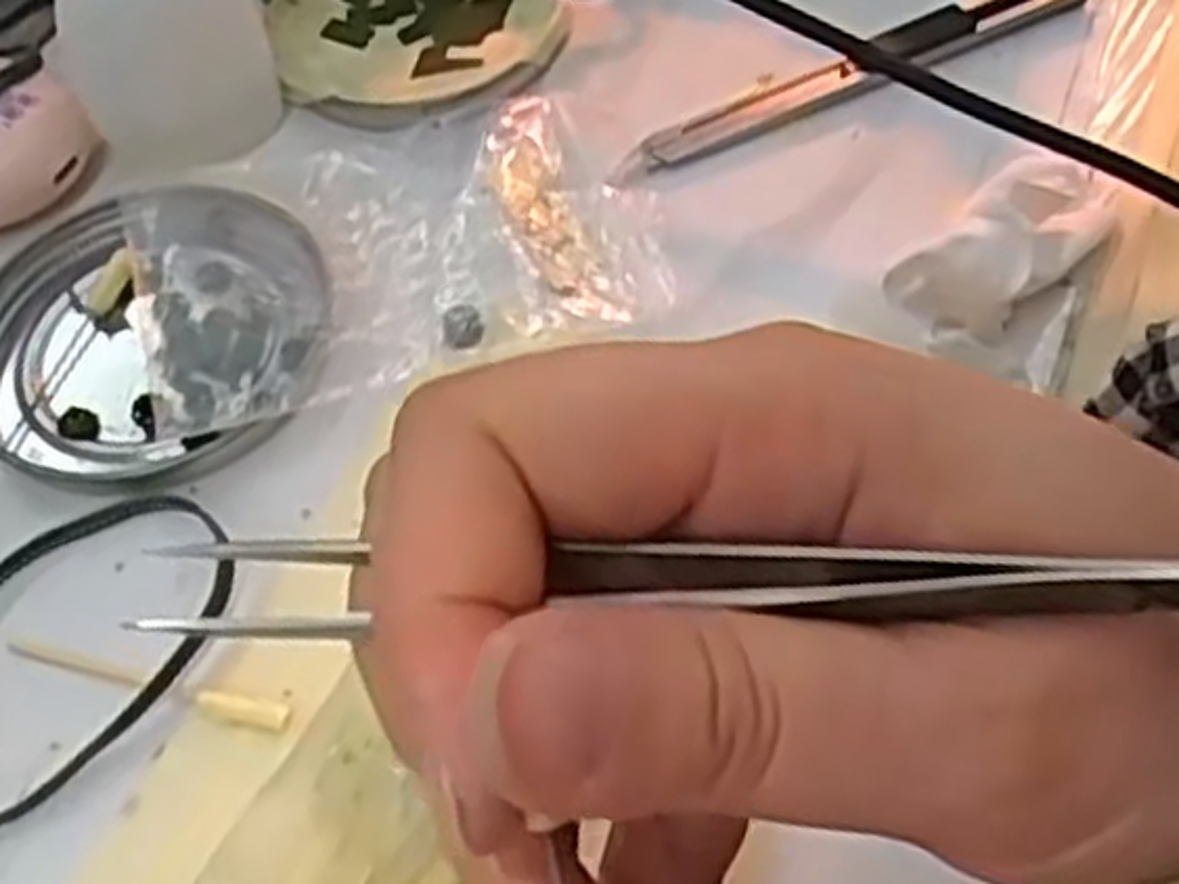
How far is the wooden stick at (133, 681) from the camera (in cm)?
26.8
